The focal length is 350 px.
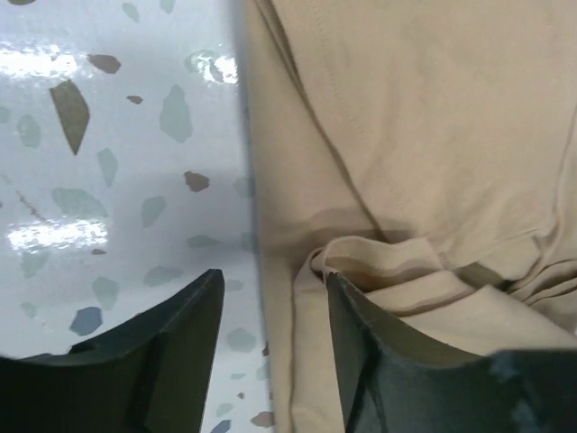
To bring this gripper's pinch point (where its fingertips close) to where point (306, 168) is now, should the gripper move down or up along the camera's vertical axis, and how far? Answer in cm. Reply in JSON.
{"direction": "up", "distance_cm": 4.9}

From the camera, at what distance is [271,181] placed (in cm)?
16.4

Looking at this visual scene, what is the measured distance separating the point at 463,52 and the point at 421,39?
25 mm

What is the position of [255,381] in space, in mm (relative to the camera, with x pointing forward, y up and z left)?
(203, -94, 23)

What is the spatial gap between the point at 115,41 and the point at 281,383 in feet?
0.614

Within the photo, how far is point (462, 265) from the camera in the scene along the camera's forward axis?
0.635 ft

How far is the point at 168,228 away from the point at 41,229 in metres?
0.049

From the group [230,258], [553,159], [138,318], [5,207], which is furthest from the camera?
[553,159]

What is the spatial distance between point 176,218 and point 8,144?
0.066 metres

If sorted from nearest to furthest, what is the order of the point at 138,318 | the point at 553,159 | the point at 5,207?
the point at 138,318, the point at 5,207, the point at 553,159

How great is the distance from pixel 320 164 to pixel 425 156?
5.5 centimetres

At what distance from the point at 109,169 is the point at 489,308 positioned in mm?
205

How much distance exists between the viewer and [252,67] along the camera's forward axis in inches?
5.70

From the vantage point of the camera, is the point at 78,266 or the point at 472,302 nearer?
the point at 78,266

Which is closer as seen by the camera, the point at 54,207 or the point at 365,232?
the point at 54,207

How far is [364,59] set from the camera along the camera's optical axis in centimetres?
15.8

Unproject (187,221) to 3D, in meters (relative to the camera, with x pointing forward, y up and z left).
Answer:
(0.160, -0.001, 0.049)

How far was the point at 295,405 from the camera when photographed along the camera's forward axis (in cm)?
20.7

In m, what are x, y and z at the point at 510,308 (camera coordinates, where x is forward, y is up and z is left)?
(0.200, -0.052, -0.125)

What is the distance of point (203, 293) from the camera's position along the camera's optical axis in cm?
11.2

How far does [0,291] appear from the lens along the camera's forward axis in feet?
0.473

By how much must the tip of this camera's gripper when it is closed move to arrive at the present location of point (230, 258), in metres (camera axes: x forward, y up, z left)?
(0.025, 0.005, 0.023)

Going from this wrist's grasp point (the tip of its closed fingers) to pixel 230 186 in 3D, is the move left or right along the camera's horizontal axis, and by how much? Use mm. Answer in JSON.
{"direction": "left", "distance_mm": 21}

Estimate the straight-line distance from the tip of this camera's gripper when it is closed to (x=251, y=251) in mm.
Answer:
31

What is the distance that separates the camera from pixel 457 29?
17.0cm

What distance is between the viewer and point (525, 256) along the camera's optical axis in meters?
0.204

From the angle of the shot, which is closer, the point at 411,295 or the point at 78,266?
the point at 78,266
